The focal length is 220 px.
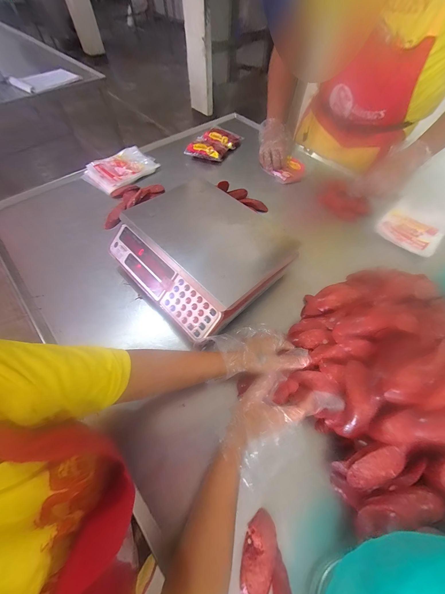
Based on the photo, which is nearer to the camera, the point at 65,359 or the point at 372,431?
the point at 65,359

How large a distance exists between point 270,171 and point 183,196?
45.7cm

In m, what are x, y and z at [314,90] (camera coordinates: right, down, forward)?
(0.393, -0.880, 0.933)

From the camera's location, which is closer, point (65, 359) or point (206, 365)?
point (65, 359)

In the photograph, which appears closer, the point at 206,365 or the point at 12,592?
the point at 12,592

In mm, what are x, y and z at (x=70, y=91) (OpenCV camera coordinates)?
(-967, -1309, 1391)

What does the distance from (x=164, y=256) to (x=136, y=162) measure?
1.943 ft

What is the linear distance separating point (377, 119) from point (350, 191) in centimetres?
22.8

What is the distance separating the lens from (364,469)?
0.315 m

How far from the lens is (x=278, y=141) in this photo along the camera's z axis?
2.626 feet

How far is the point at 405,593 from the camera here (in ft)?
0.811

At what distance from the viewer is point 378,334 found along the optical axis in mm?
370

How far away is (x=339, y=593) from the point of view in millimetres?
267

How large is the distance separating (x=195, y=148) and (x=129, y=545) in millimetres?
1056

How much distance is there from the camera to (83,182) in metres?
0.785

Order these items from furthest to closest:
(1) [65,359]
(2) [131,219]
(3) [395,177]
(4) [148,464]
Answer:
(3) [395,177], (2) [131,219], (4) [148,464], (1) [65,359]

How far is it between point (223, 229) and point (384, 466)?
0.503 m

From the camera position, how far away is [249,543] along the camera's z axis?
1.060 feet

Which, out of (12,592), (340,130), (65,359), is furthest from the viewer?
(340,130)

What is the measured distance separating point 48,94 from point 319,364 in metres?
2.227

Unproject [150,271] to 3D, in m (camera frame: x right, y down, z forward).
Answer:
(-0.160, -0.058, 0.490)

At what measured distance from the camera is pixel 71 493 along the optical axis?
7.65 inches

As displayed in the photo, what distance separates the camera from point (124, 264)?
53.4cm
